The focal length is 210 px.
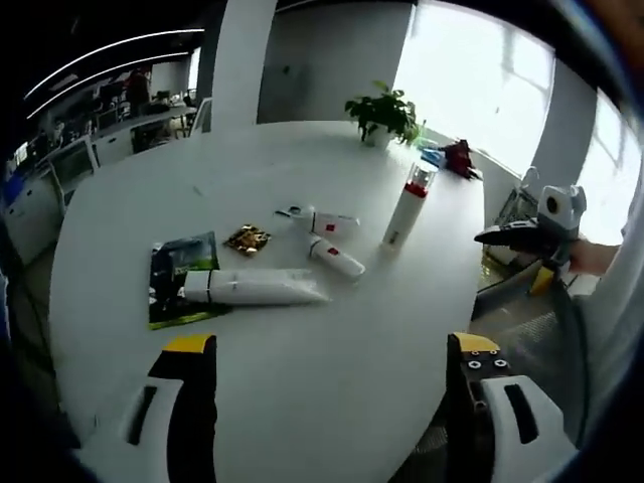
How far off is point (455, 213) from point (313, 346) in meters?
0.584

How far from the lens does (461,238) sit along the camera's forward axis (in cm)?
46.8

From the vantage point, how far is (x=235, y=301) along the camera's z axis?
0.236 meters

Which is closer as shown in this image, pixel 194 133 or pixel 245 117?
pixel 194 133

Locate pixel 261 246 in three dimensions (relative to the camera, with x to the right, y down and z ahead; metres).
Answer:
(-0.104, 0.007, 0.329)

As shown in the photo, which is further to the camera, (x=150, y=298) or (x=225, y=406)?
(x=150, y=298)

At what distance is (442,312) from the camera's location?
0.947 feet

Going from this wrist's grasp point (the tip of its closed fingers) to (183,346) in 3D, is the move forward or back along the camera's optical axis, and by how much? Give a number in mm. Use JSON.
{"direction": "back", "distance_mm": 45}

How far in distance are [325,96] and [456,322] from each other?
9.965 feet

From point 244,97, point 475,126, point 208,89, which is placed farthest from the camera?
point 244,97

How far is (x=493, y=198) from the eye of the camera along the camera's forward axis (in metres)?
1.751

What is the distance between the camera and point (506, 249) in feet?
5.424

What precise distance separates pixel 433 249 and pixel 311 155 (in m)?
0.510

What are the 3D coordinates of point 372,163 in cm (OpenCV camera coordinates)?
(17.5, -29.4, 75.4)

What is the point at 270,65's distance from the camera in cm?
256.4

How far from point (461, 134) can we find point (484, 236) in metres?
2.263

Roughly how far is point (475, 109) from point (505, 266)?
175.6cm

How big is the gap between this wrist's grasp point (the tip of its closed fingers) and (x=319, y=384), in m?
0.123

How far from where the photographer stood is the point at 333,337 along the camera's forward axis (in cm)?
23.9

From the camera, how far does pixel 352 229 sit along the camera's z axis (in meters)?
0.398

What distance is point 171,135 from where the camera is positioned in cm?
260.0

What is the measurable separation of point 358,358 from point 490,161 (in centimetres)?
239.0

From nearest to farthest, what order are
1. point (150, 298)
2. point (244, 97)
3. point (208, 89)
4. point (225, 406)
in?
point (225, 406) < point (150, 298) < point (208, 89) < point (244, 97)

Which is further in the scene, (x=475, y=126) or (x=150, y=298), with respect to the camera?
(x=475, y=126)

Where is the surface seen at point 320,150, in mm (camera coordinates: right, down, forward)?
(-22, -346, 761)

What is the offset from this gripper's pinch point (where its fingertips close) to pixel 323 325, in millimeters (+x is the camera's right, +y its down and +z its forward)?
(-1, 53, 125)

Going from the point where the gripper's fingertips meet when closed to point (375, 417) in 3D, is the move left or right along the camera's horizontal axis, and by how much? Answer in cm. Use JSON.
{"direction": "right", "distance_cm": 5.6}
